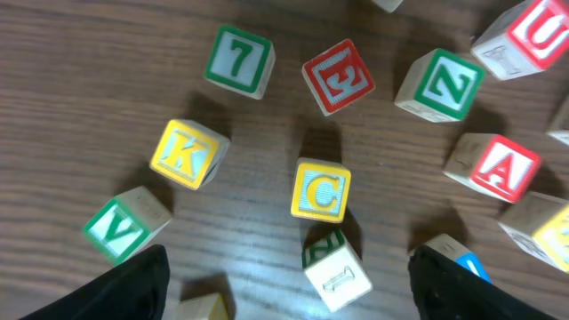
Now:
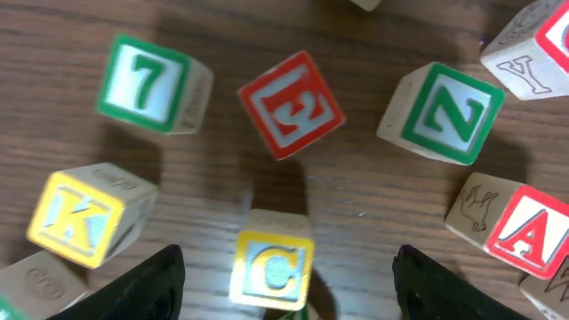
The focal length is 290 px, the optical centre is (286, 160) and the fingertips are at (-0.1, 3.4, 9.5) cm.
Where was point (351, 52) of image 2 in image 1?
[376, 42]
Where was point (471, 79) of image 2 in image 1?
[463, 61]
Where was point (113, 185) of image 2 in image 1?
[209, 131]
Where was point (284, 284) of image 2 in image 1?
[329, 203]
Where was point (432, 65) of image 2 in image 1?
[436, 50]
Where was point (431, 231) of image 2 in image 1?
[433, 177]
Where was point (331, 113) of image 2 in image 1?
[366, 81]
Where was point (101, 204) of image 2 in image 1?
[203, 143]
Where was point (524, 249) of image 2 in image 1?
[497, 180]
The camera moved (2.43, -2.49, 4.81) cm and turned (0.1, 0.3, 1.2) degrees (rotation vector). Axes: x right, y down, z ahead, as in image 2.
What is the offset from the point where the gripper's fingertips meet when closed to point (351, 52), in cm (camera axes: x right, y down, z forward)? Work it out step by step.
Match in image 1: (376, 42)
Lens distortion: small
With the camera's turn undone = (376, 42) rotated by (-0.1, -0.3, -1.2) degrees = (372, 41)
Disparity in x = 372 - 351 = 21 px
Pixels from centre = 372 - 286 = 86 px
Depth = (focal length · move right - pixels from centre · move ahead) / disparity = (290 · 2.43 - 86 · 4.81) / 21 = (704.7 - 413.66) / 21 = 291.04 / 21 = 13.9 cm
Right of the camera = (x - centre x) · depth / focal length = (351 - 286) · 13.9 / 290 = 3.1 cm
Down from the camera = (y - centre y) · depth / focal length = (52 - 160) · 13.9 / 290 = -5.2 cm
Offset = (right, down, depth) - fingertips = (3.1, -5.2, 13.9) - (-0.1, 3.4, 9.5) = (3.2, -8.6, 4.4) cm
Between the fingers? no
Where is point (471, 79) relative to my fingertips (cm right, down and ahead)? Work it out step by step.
Match in image 1: (463, 61)
Lens distortion: small
With the camera's turn undone = (463, 61) rotated by (-0.1, -0.3, -1.2) degrees = (459, 58)
Disparity in y = 58 - 79 = -21 px
Pixels from centre = 58 - 160 = -102 px
Depth = (focal length · move down - pixels from centre · move ahead) / disparity = (290 · (-2.49) - (-102) · 4.81) / (-21) = (-722.1 - (-490.62)) / (-21) = -231.48 / (-21) = 11.0 cm
Right of the camera = (x - centre x) · depth / focal length = (471 - 286) · 11.0 / 290 = 7.0 cm
Down from the camera = (y - centre y) · depth / focal length = (79 - 160) · 11.0 / 290 = -3.1 cm
Offset = (right, down, depth) - fingertips = (7.0, -3.1, 11.0) - (-0.1, 3.4, 9.5) = (7.1, -6.5, 1.5) cm
Between the fingers? no
